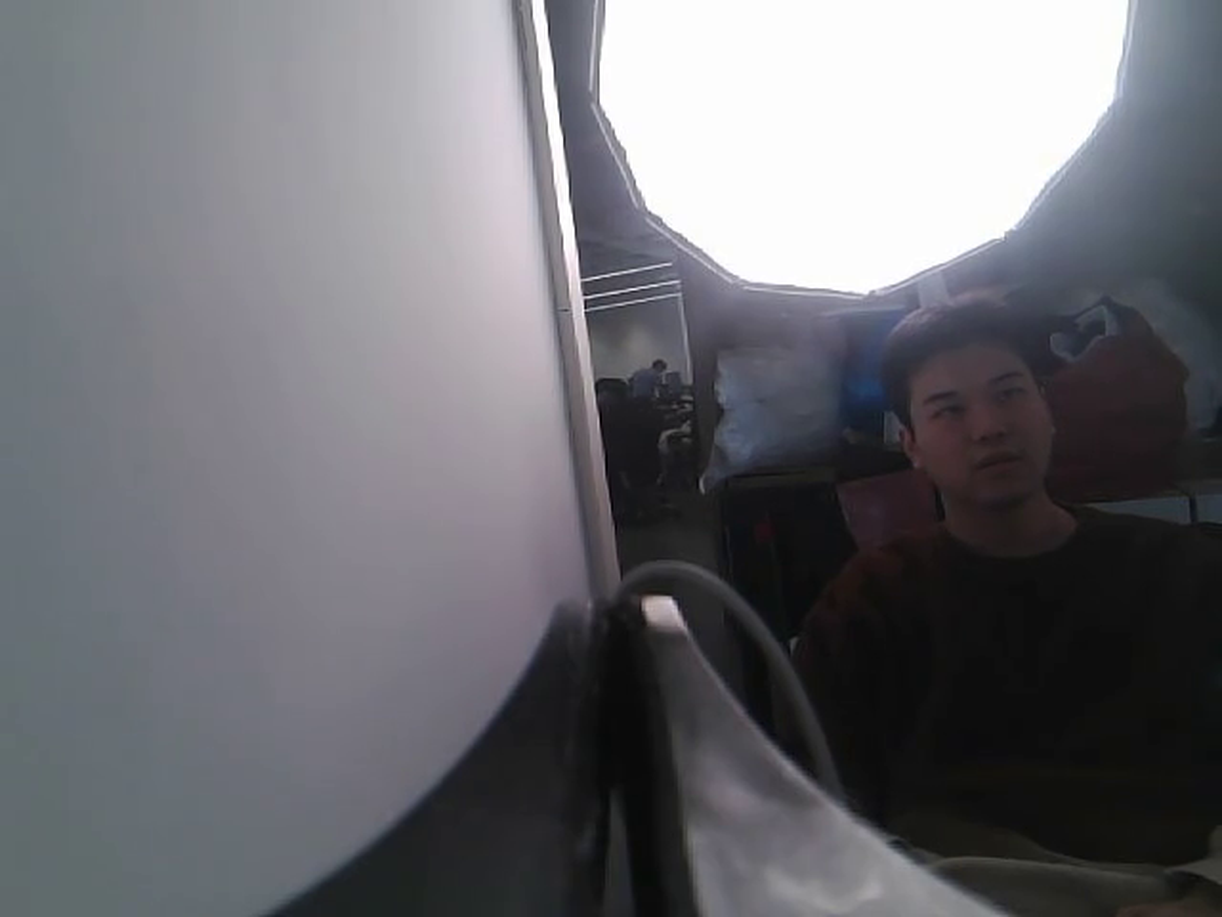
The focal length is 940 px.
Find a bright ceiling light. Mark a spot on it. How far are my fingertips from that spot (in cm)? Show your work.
Where the fingertips would meet: at (620, 666), depth ~ 12.0 cm
Bright ceiling light: at (837, 144), depth ~ 159.8 cm
Forward = object depth - fingertip depth = 159.8 - 12.0 = 147.8 cm
Right of the fingertips ~ 38.8 cm
Down from the fingertips ~ -49.1 cm
Distance = sqrt(forward**2 + right**2 + down**2) = sqrt(147.8**2 + 38.8**2 + (-49.1)**2) = 160.5 cm
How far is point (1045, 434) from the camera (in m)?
1.199
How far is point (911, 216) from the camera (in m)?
1.620
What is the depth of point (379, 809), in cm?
86.7
